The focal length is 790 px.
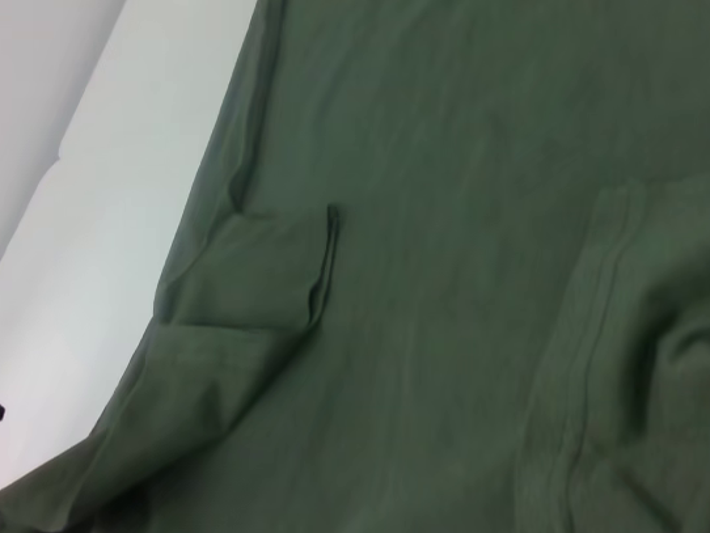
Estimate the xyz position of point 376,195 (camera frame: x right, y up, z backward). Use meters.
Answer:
(0.011, 0.035, -0.397)

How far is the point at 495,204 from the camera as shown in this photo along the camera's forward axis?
336 mm

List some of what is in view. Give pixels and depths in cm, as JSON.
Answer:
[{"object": "shirt", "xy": [452, 218], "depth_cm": 35.0}]

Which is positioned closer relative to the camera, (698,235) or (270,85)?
(698,235)

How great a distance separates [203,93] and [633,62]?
1.247 ft

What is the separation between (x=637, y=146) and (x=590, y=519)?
139 millimetres

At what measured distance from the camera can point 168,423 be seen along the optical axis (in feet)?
1.339

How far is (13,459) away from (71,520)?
179 millimetres

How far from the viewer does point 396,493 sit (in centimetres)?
30.1

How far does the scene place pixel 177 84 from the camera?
66.7 cm

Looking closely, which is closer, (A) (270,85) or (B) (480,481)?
(B) (480,481)

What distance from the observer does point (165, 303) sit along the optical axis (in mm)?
476

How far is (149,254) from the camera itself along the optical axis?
55.3 cm

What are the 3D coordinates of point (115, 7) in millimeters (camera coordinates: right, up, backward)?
(-267, 290, -896)

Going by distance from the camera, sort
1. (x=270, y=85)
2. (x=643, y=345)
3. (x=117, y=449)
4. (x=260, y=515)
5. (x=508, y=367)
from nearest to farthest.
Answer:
1. (x=643, y=345)
2. (x=508, y=367)
3. (x=260, y=515)
4. (x=117, y=449)
5. (x=270, y=85)

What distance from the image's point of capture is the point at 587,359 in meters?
0.265

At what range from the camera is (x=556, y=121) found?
33.5 cm

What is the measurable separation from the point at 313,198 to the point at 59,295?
299 mm
